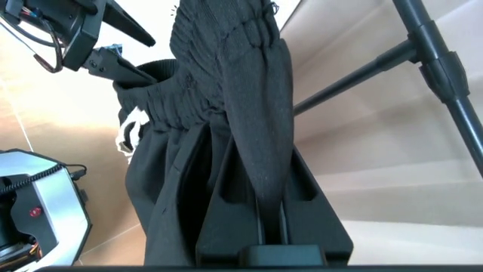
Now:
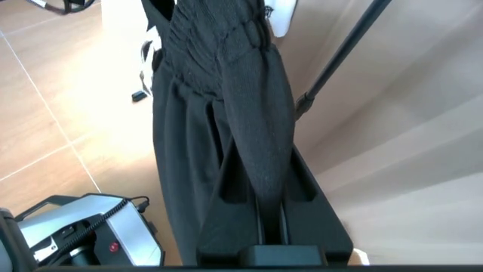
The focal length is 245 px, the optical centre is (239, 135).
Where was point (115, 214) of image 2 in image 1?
[45, 178]
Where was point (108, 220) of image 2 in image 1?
[34, 183]
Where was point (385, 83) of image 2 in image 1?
[337, 125]
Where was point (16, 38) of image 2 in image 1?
out of view
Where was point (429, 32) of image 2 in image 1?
[382, 102]
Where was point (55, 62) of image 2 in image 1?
out of view
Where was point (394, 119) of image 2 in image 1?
[334, 158]
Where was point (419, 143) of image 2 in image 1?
[347, 184]
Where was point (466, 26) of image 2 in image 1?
[408, 110]
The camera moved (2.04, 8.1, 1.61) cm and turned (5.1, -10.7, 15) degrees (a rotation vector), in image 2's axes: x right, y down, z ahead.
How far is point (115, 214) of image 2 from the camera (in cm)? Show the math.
Match in image 1: (45, 178)
Lens distortion: small
Without the rotation = (45, 178) rotated by (-5.1, 10.7, -15) degrees = (124, 234)
Disparity in y = 234 - 214 = 20 px
Pixels from centre = 234 - 135 = 99 px
Depth = (focal length · move down - pixels from centre · move ahead) / disparity = (245 · 8.1 - 99 · 1.61) / 20 = (1984.5 - 159.39) / 20 = 1825.11 / 20 = 91.3 cm
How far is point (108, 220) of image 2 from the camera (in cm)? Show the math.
Match in image 1: (34, 183)
Lens distortion: small
Without the rotation = (34, 183) rotated by (-5.1, 10.7, -15) degrees = (117, 240)
Disparity in y = 240 - 220 = 20 px
Pixels from centre = 240 - 135 = 105 px
Depth = (focal length · move down - pixels from centre · move ahead) / disparity = (245 · 8.1 - 105 · 1.61) / 20 = (1984.5 - 169.05) / 20 = 1815.45 / 20 = 90.8 cm
